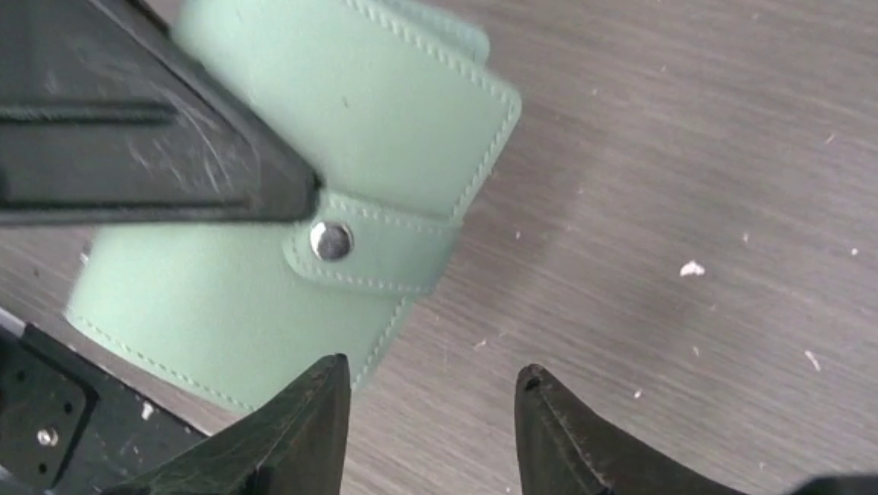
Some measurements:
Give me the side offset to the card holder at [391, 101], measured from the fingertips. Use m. 0.008 m left.
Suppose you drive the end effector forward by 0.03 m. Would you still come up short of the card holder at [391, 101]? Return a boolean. True
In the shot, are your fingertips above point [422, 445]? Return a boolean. True.
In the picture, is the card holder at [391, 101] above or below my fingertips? Above.
